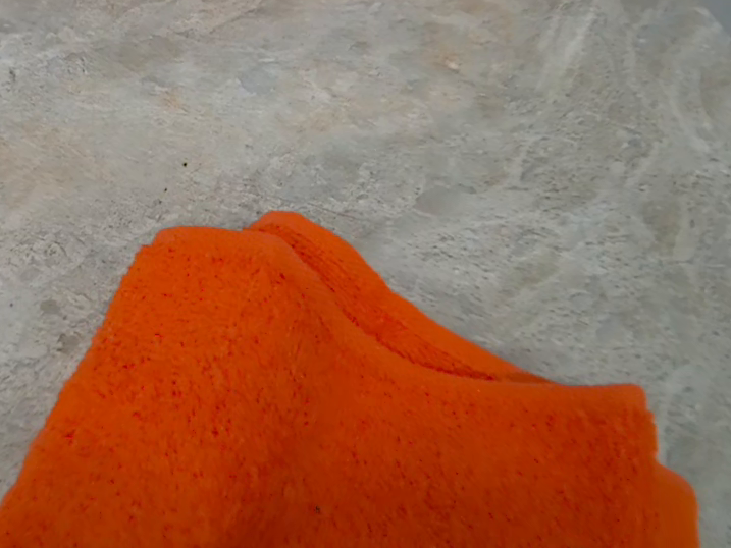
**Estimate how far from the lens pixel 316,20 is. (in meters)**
0.303 meters

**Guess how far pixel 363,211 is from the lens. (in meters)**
0.244 meters

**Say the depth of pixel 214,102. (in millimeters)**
261 millimeters

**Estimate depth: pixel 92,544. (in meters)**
0.124 meters

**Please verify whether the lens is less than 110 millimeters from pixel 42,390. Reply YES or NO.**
NO

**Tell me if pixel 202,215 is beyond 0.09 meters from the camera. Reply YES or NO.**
YES

